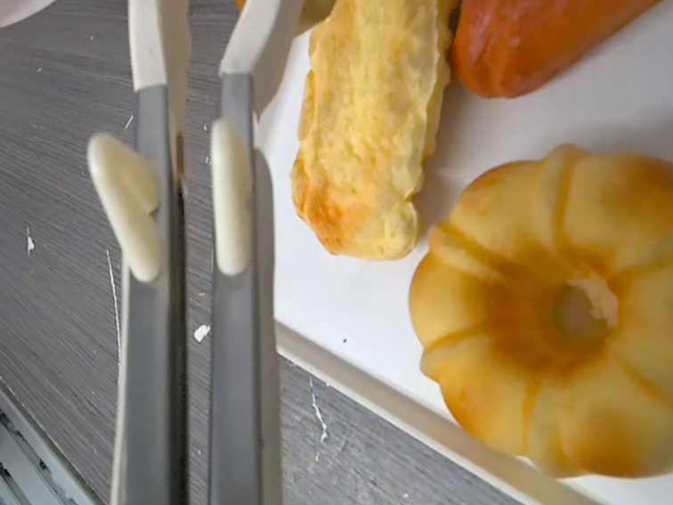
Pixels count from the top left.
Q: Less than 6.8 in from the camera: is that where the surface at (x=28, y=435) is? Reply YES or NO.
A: NO.
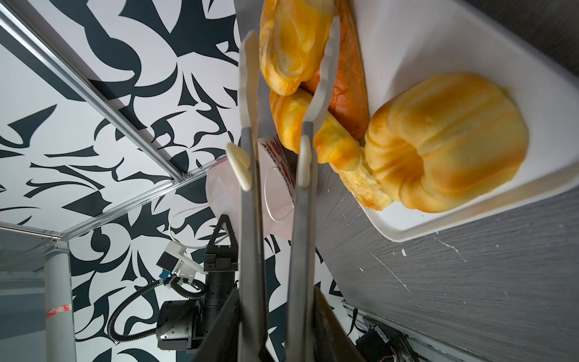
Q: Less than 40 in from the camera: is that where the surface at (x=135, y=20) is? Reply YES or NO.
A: YES.
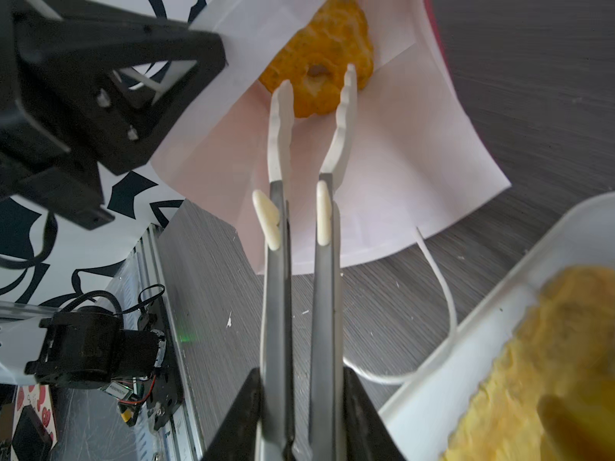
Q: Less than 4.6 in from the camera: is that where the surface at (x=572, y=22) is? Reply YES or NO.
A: NO.
